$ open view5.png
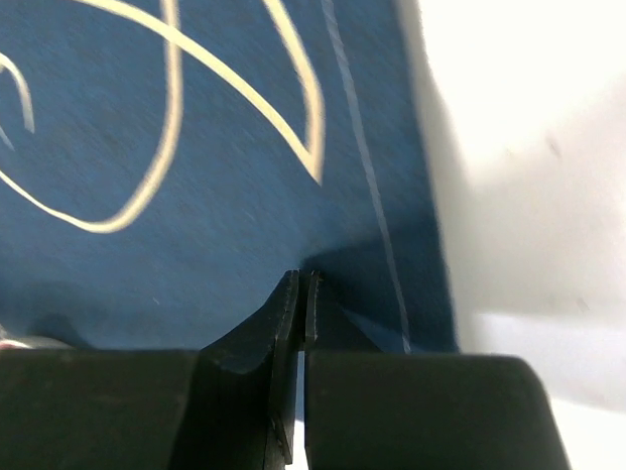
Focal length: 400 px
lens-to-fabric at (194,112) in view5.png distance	13.5 cm
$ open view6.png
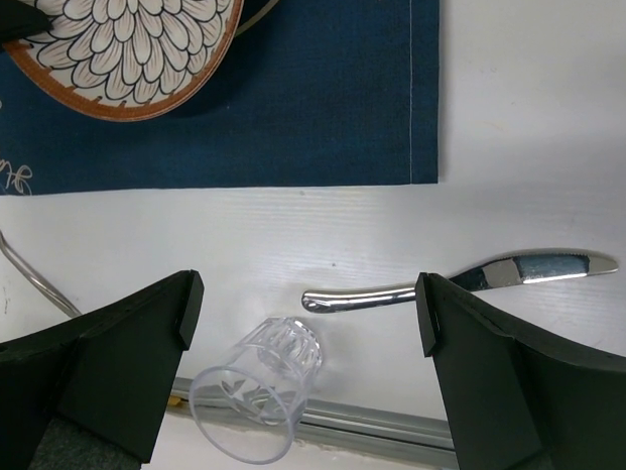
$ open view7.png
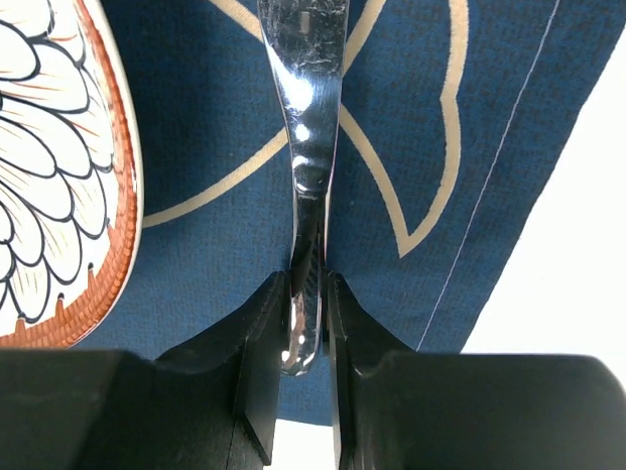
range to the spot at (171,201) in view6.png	35.3 cm
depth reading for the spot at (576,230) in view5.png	9.6 cm
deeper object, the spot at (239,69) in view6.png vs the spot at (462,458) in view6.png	the spot at (239,69) in view6.png
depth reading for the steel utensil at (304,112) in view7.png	11.2 cm
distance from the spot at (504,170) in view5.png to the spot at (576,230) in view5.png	2.3 cm
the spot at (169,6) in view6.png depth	28.6 cm
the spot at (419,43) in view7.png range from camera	10.7 cm
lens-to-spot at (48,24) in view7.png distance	10.1 cm
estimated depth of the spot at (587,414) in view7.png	3.0 cm
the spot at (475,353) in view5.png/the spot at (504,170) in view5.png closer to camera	the spot at (504,170) in view5.png
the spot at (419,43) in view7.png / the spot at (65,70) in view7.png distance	9.7 cm
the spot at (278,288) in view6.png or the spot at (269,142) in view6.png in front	the spot at (269,142) in view6.png
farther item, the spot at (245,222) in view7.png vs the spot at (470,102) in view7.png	the spot at (245,222) in view7.png
